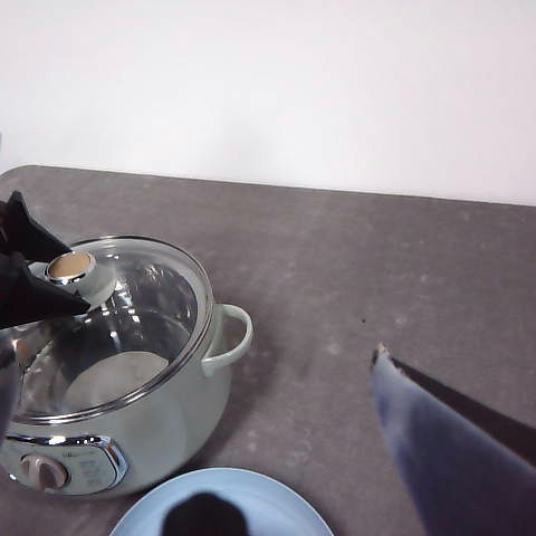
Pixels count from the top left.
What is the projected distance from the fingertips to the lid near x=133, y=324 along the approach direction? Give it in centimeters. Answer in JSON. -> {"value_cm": 39.1}
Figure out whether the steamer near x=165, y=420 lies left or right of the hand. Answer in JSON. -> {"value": "left"}
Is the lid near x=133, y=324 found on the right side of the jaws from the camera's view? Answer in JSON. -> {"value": false}
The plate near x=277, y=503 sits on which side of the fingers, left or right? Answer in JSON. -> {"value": "right"}
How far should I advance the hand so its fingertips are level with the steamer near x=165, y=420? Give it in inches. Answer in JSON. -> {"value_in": 8.9}
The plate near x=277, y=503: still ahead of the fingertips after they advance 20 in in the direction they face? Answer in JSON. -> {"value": false}
